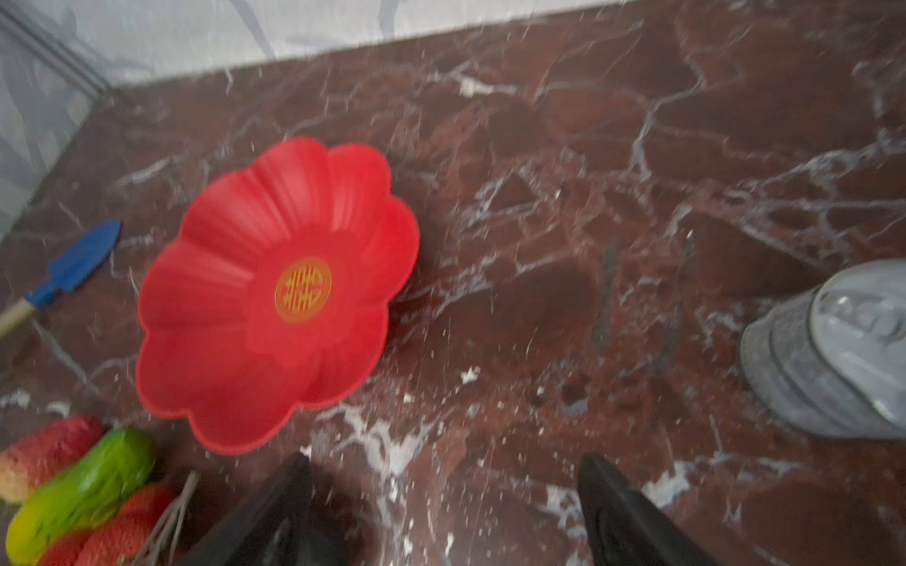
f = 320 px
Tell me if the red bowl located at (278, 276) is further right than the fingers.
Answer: nope
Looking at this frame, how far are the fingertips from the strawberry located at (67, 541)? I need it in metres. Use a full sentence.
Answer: The distance separating the strawberry located at (67, 541) from the fingertips is 0.293 m.
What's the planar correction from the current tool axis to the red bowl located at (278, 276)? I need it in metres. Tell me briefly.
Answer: Shift 0.157 m left and 0.048 m down.
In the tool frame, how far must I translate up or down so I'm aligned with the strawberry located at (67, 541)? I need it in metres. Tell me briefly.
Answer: It's 0.149 m down.
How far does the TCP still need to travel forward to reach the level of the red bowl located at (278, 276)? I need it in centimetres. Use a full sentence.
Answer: For the fingertips to be even with the red bowl located at (278, 276), the arm must advance 22.7 cm.
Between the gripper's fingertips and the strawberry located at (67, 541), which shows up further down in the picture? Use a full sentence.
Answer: In the picture, the strawberry located at (67, 541) appears further down.
